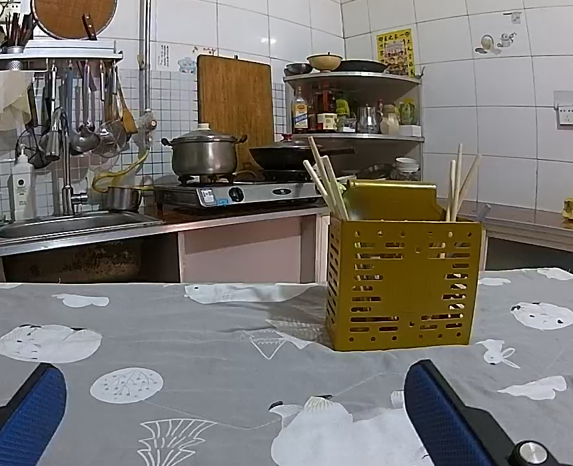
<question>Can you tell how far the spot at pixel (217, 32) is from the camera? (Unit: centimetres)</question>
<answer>Its depth is about 181.4 centimetres.</answer>
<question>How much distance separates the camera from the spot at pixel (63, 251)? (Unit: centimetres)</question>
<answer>101.7 centimetres or so.</answer>
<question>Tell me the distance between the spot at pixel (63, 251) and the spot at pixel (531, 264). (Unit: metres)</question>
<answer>~1.514 metres</answer>
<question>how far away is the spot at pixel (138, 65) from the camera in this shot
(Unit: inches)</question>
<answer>The camera is 61.8 inches from the spot at pixel (138, 65).</answer>
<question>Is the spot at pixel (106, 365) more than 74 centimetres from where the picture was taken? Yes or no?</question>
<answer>No.</answer>
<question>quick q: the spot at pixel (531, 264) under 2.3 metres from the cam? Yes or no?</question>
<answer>Yes.</answer>
